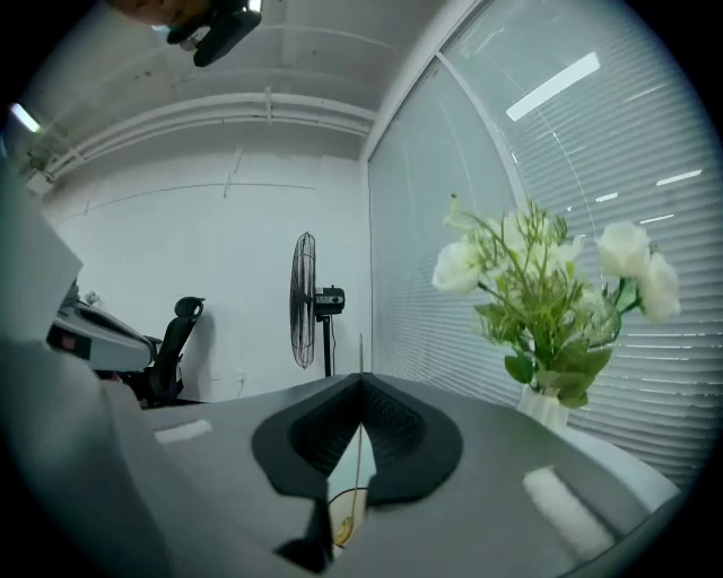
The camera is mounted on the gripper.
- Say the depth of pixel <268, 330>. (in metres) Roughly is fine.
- about 1.3 metres
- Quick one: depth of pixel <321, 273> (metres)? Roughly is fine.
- about 1.5 metres
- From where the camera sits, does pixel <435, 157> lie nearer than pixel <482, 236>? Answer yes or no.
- no
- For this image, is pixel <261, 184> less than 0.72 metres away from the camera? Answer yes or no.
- no
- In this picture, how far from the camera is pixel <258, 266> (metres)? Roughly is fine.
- about 1.3 metres
